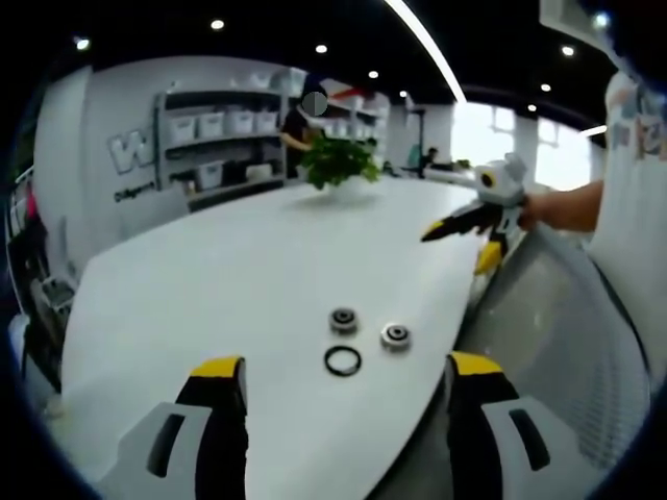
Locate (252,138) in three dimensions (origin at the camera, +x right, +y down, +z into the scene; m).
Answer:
(-0.993, -1.328, 2.098)

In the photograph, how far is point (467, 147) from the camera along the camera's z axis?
3831 mm

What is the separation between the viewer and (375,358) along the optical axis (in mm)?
261

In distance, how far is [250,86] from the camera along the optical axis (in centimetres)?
173.7

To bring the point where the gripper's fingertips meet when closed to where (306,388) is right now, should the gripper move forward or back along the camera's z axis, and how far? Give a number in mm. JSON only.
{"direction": "forward", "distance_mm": 107}

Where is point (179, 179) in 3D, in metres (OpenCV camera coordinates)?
(-1.835, -0.870, 1.923)

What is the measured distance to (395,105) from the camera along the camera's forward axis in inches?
161.34

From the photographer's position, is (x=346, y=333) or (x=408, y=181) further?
(x=408, y=181)

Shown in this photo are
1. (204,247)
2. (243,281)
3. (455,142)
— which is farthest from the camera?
(455,142)

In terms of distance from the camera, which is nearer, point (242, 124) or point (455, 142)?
point (242, 124)

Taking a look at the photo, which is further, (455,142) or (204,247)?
(455,142)

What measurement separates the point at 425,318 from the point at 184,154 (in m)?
2.735

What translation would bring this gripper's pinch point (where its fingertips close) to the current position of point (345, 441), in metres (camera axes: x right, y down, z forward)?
(0.001, 0.126, 0.048)

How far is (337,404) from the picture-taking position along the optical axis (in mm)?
204

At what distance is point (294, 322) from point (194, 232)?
0.624m

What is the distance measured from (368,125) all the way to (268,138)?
2064 mm

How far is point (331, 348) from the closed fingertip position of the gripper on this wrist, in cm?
16.9

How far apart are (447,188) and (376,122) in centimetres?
308.7

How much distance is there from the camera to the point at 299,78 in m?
2.127

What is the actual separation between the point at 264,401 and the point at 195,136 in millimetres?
2286

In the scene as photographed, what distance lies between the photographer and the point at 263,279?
0.423 metres

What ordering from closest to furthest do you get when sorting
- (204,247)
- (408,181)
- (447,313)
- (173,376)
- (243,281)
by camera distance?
1. (173,376)
2. (447,313)
3. (243,281)
4. (204,247)
5. (408,181)

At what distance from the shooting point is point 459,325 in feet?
0.987

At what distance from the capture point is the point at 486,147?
3.586 metres

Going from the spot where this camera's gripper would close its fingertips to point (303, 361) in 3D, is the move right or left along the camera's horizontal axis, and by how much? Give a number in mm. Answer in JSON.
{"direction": "left", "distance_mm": 51}

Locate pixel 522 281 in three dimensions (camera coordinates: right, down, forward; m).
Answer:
(0.262, 0.037, 0.240)

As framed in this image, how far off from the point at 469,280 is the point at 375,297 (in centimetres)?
21.4
